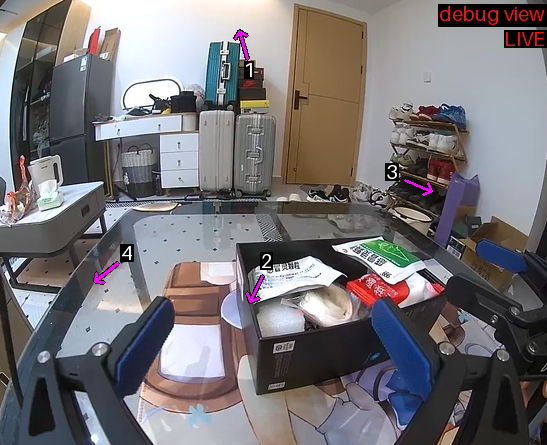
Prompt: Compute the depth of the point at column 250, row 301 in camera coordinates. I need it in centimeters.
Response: 15

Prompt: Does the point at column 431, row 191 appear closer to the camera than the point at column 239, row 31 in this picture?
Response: Yes.

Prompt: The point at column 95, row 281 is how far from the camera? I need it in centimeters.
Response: 25

